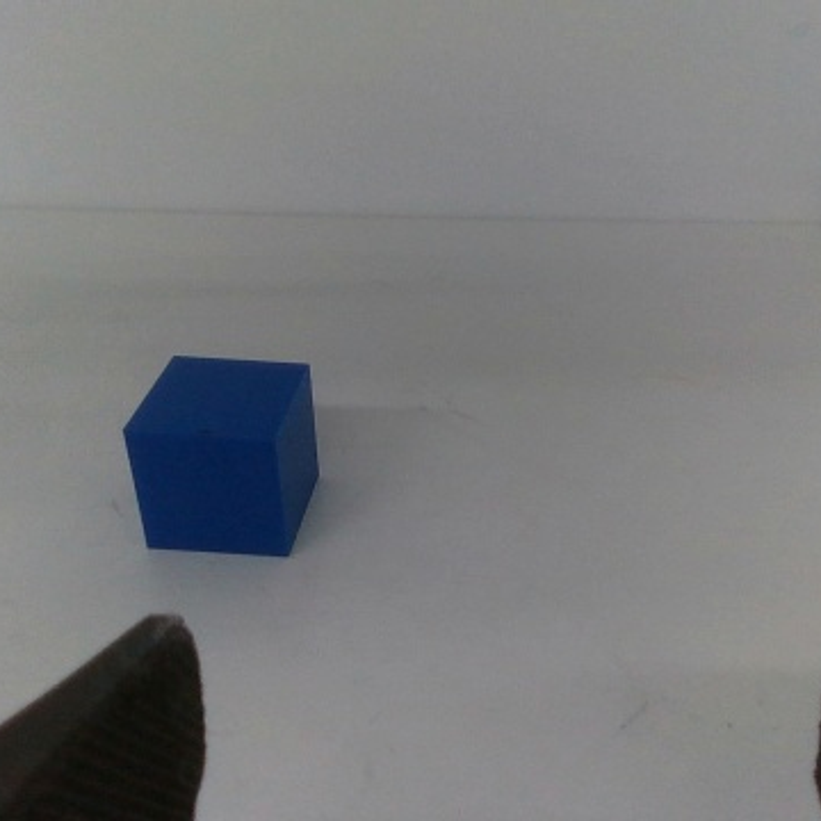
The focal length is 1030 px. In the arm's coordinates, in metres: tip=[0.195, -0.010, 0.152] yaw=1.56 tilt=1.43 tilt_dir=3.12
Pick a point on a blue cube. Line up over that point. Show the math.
Blue cube: at (222, 457)
Spot straight below the gripper: below the image
Gap right in the image ≈ -0.084 m
Gap up in the image ≈ 0.201 m
Image right, in the arm's axes = (cos(yaw), sin(yaw)) = (cos(1.56), sin(1.56)) = (0.011, 1.000)
Image up, in the arm's axes = (-sin(yaw), cos(yaw)) = (-1.000, 0.011)
Move = gap right · image right + gap up · image up = -0.084 · (0.011, 1.000) + 0.201 · (-1.000, 0.011) = (-0.202, -0.082) m
Target = tip + move = (0.195, -0.010) + (-0.202, -0.082) = (-0.007, -0.092) m
Distance to move = √((-0.202)² + (-0.082)²) = 0.218 m
Lined up already (within 0.02 m)? 0.218 ≥ 0.02, so no
